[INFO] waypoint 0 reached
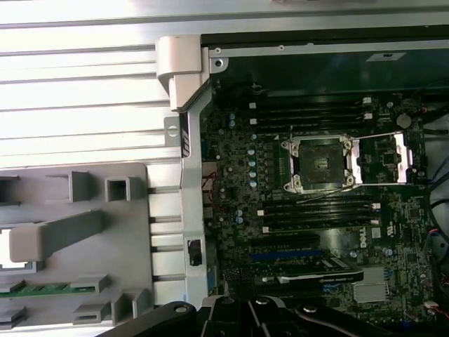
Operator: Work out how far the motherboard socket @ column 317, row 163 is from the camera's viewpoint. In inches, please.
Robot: Close to 14.3 inches.
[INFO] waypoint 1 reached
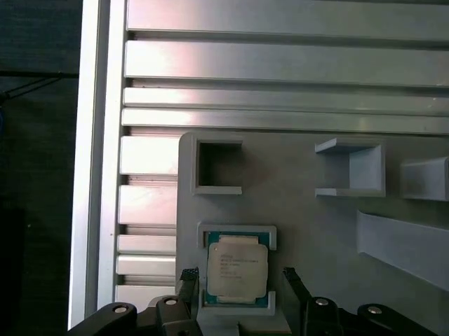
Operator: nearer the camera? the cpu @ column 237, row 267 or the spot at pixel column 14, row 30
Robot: The cpu @ column 237, row 267, by the look of it.
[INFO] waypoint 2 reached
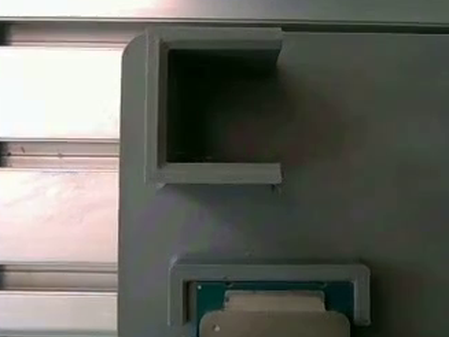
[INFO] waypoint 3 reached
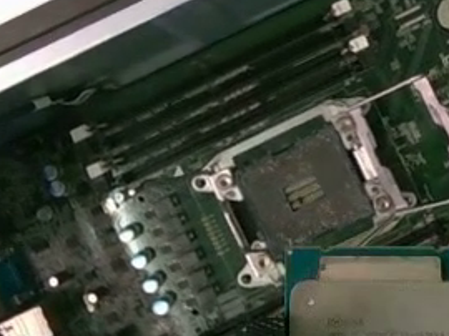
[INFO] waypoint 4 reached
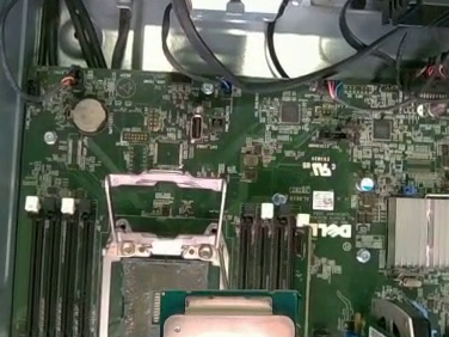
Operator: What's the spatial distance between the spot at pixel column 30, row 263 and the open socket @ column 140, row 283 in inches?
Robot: Close to 2.6 inches.
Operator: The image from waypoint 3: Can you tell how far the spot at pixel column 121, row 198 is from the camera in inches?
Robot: Roughly 14.2 inches from the viewpoint.
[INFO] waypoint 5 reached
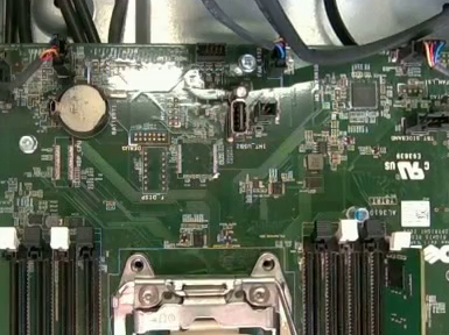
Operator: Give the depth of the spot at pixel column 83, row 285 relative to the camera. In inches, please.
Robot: Close to 7.3 inches.
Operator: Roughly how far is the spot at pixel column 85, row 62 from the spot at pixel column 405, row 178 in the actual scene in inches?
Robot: Estimated: 5.9 inches.
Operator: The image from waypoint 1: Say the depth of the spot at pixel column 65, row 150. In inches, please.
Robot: 41.8 inches or so.
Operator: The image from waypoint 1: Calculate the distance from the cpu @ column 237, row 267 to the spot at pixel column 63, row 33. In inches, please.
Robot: The distance is about 49.7 inches.
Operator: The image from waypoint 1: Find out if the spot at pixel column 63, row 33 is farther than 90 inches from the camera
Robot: Nope.
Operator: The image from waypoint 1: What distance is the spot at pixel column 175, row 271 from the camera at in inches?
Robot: It's 8.4 inches away.
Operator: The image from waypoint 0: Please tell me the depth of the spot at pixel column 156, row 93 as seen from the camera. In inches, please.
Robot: That's 15.1 inches.
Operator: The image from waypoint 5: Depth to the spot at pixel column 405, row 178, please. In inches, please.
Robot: Close to 8.3 inches.
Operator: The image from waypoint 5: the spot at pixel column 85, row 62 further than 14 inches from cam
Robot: Nope.
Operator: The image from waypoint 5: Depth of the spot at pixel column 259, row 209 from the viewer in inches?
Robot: Approximately 7.9 inches.
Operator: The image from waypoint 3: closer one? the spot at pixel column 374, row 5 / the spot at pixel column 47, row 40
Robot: The spot at pixel column 47, row 40 sits closer.
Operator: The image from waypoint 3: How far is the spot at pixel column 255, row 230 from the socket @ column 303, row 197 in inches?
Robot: The distance is about 1.2 inches.
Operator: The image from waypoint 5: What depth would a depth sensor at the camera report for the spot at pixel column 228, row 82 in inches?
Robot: Approximately 8.2 inches.
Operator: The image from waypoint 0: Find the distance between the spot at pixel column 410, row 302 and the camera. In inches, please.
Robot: Depth: 14.3 inches.
